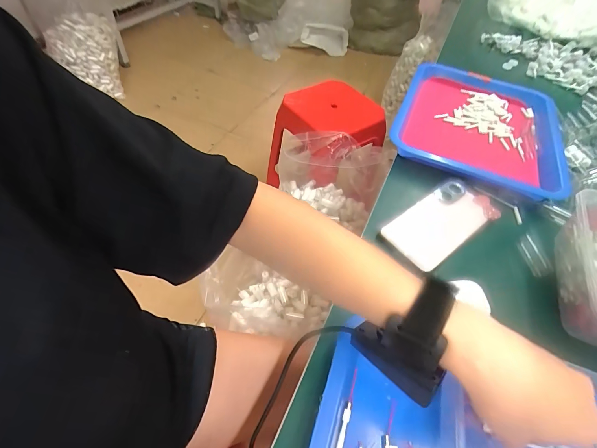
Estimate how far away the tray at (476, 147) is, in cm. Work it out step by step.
Edge pixels: (393, 120), (570, 180)
Real size across the view ≈ 35.0 cm
Size in the image = √((570 − 393)² + (180 − 120)²) = 187 px
Focal length ≈ 300 px
Depth = focal length × real size ÷ size in the image = 300 × 35.0 ÷ 187 = 56.1 cm
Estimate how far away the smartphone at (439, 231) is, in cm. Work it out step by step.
Edge pixels: (404, 257), (484, 194)
Real size across the view ≈ 13.9 cm
Size in the image = √((484 − 404)² + (257 − 194)²) = 102 px
Depth = focal length × real size ÷ size in the image = 300 × 13.9 ÷ 102 = 40.9 cm
